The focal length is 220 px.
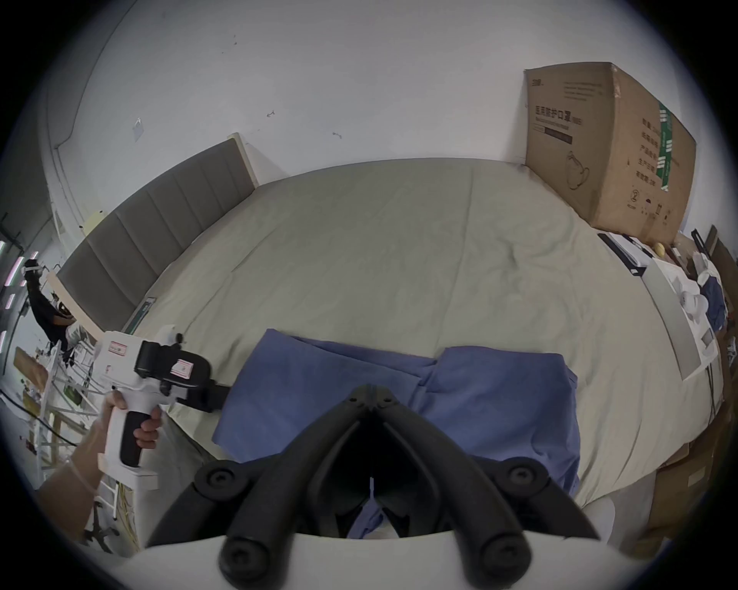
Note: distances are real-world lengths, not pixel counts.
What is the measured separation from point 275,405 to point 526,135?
1.297m

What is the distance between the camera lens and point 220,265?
1.669 feet

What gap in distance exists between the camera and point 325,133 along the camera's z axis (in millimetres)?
885

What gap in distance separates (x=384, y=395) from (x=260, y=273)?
0.431 metres

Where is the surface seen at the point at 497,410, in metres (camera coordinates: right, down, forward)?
(0.134, 0.119, 0.182)

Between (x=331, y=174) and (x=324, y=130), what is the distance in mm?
284

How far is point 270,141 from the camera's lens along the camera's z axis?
36.96 inches

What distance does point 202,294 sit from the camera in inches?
17.17

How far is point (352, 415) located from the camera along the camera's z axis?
0.078m

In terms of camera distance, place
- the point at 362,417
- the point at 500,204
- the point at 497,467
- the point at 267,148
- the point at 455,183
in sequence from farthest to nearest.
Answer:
1. the point at 267,148
2. the point at 455,183
3. the point at 500,204
4. the point at 362,417
5. the point at 497,467

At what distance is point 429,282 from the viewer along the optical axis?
13.15 inches

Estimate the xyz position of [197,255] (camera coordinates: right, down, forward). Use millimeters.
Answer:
(-606, -143, 614)

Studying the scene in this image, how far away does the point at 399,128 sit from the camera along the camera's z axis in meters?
0.814

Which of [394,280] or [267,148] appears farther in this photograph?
[267,148]

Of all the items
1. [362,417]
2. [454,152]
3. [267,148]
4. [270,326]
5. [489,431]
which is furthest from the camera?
[267,148]

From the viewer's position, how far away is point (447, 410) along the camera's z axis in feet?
0.638

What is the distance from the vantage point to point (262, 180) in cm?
112.7

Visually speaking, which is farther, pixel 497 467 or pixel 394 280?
pixel 394 280

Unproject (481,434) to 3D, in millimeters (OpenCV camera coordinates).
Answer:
(111, 137, 169)

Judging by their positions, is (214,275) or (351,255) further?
(214,275)

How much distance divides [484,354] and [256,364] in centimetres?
29.4

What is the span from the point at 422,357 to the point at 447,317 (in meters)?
0.072

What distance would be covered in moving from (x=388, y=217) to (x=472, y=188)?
0.312 meters
